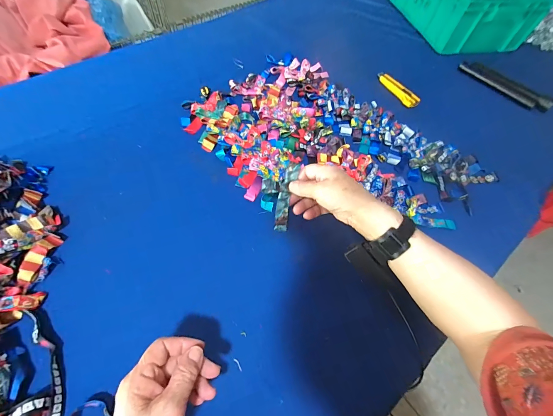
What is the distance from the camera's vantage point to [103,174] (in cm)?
53.0

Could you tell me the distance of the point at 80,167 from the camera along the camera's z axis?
0.539 metres

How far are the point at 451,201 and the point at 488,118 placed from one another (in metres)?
0.472

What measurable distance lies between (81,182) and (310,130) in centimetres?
47.2

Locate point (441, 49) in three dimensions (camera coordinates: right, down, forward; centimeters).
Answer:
(51.1, -49.1, 84.0)

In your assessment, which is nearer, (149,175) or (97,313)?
(97,313)

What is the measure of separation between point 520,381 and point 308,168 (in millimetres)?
343

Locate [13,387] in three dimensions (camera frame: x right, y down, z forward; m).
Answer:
(-0.320, 0.218, 0.330)

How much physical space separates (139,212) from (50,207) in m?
0.142

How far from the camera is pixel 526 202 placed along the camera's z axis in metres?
0.535

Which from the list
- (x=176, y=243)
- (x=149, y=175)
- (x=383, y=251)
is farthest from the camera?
(x=149, y=175)

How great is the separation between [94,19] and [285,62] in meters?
1.055

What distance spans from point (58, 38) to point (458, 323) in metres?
1.604

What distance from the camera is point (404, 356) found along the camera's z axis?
0.378 meters

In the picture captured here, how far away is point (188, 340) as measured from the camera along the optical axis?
0.314m

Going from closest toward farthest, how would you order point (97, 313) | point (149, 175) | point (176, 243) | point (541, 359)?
1. point (541, 359)
2. point (97, 313)
3. point (176, 243)
4. point (149, 175)

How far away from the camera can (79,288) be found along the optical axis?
41.9 cm

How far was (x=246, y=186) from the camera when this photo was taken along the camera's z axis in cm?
52.6

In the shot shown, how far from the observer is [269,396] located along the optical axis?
354mm

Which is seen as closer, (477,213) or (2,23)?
(477,213)

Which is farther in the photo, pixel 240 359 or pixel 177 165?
pixel 177 165

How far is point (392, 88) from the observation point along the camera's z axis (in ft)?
2.298

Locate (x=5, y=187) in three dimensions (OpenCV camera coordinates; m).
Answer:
(-0.445, -0.034, 0.444)
